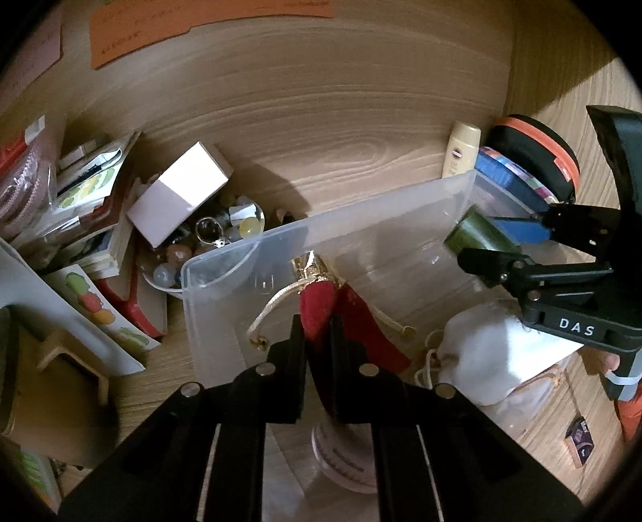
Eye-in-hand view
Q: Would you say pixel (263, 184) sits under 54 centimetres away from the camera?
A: yes
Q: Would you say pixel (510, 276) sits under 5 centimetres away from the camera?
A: no
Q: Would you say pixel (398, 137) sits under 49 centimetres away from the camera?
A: yes
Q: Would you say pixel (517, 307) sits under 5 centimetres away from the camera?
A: no
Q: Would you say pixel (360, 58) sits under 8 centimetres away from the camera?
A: no
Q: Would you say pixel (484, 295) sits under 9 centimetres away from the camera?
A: no
